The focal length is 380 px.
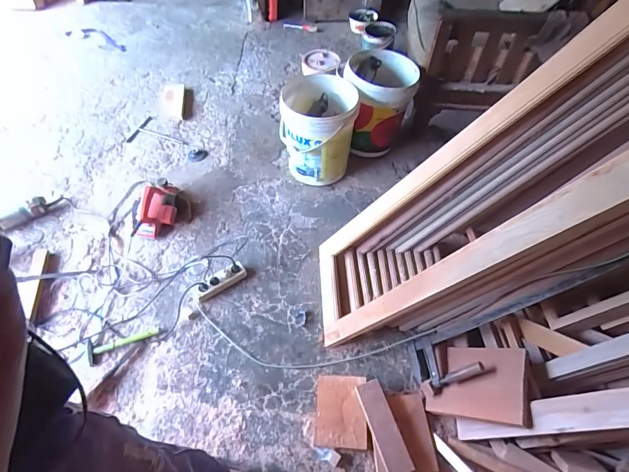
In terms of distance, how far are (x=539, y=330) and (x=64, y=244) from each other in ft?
5.662

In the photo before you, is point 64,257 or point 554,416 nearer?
point 554,416

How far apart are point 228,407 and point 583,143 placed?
49.83 inches

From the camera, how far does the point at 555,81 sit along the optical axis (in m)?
0.850

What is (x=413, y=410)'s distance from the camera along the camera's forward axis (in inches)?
45.39

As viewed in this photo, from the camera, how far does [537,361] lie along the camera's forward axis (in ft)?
3.749

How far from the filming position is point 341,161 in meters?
1.616

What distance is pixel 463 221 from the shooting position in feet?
4.259

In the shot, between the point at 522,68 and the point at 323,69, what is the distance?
86.2 centimetres

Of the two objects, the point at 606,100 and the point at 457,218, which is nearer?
the point at 606,100

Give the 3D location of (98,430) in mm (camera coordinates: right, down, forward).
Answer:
(-300, 270, 521)

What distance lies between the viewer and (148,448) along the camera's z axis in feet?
1.995

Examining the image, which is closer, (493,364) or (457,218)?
(493,364)

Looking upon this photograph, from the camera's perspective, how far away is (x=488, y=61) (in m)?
1.587

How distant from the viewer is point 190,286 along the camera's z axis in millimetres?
1395

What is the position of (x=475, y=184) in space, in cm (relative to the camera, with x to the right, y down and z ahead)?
(48.1, -15.5, 115.1)

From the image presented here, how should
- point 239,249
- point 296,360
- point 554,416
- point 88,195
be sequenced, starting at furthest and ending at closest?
point 88,195, point 239,249, point 296,360, point 554,416

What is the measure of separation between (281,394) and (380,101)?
1.139 metres

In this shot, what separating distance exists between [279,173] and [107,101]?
0.993 metres

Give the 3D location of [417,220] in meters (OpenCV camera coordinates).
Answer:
(0.343, -0.053, 1.281)

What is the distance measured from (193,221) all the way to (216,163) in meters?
0.320

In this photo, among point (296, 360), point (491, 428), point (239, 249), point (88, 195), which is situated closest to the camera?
point (491, 428)

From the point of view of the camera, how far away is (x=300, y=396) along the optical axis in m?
1.191
